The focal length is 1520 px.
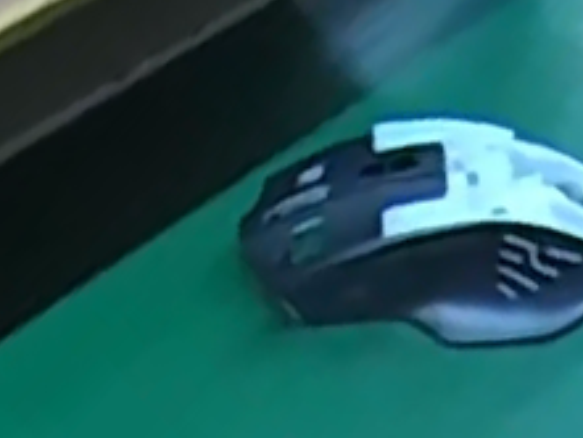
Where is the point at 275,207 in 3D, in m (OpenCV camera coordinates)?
(-0.005, -0.004, 0.467)

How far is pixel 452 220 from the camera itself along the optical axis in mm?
426

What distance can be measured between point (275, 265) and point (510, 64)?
14.7 cm

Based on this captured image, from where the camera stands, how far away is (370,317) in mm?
443

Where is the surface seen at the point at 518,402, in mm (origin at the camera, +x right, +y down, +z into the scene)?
(66, 53, 439)

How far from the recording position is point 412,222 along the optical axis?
429mm

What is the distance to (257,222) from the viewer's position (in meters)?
0.460

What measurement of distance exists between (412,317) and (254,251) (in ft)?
0.171

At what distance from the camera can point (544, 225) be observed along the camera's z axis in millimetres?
432

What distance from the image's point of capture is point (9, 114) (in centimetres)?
61.3

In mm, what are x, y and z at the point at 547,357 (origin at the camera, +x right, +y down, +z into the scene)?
(74, 40, 436)

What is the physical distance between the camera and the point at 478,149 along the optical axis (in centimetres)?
45.2

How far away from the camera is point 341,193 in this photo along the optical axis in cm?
44.8

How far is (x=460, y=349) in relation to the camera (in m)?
0.441

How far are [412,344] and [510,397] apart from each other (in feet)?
0.106

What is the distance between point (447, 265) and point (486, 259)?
0.011 meters
